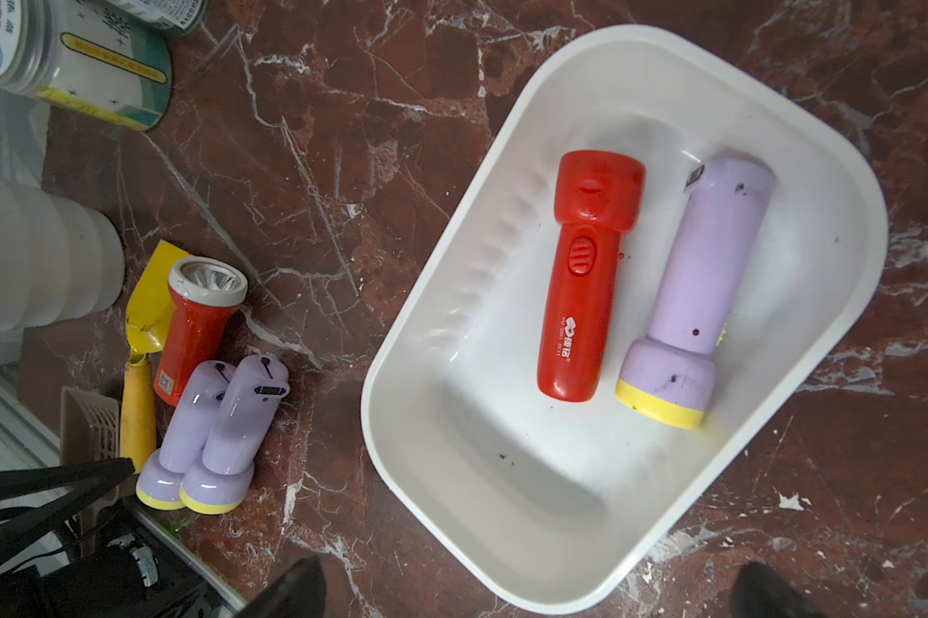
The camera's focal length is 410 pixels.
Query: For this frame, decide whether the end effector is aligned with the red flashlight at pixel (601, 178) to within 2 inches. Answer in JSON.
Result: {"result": false}
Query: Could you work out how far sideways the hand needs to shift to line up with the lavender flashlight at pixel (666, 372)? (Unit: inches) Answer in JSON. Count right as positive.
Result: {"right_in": 2.6}
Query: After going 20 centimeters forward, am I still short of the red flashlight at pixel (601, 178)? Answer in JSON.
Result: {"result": false}
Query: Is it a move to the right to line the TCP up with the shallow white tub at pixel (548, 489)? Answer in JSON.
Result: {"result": true}
